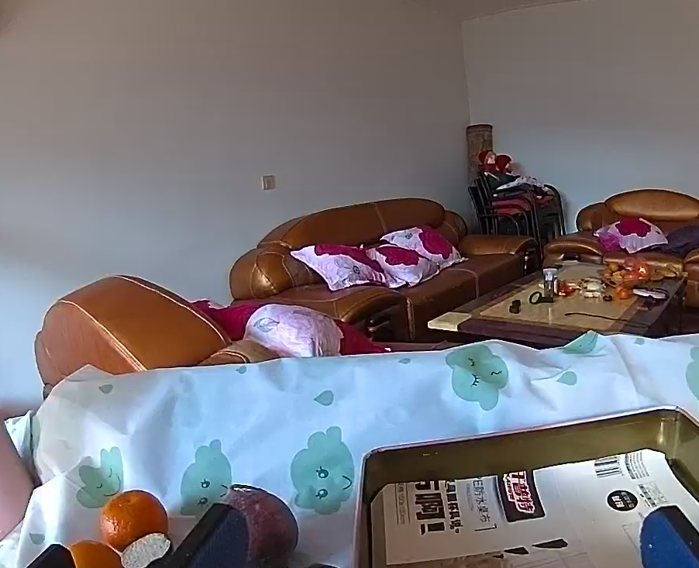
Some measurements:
- Measure the straight-line distance from the point at (438, 110) to the point at (474, 257). (in m)
- 1.70 meters.
- Which is the far one, the point at (290, 242) or the point at (438, 110)?
- The point at (438, 110).
- How far is the point at (87, 300) from where the picture was taken (m)?
- 1.26 meters.
- How much extra depth does the point at (474, 257) have over the point at (72, 296) (m)?
- 2.04 meters.
- Distance from the point at (479, 239) to the point at (72, 296) (m)?
- 3.02 meters.
- Give me the depth of the point at (327, 328). (in m)
- 1.46 meters.
